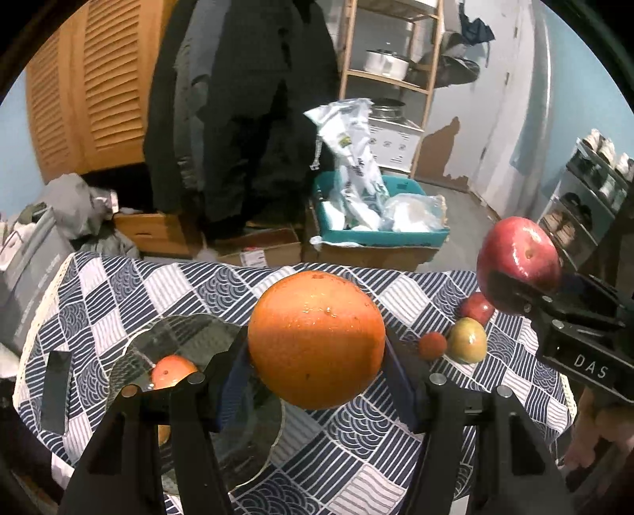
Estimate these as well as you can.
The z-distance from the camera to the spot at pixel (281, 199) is 70 cm.
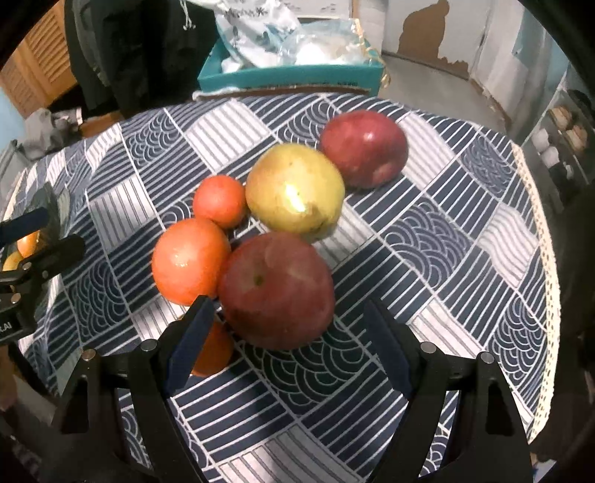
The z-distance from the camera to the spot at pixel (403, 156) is 16 cm.
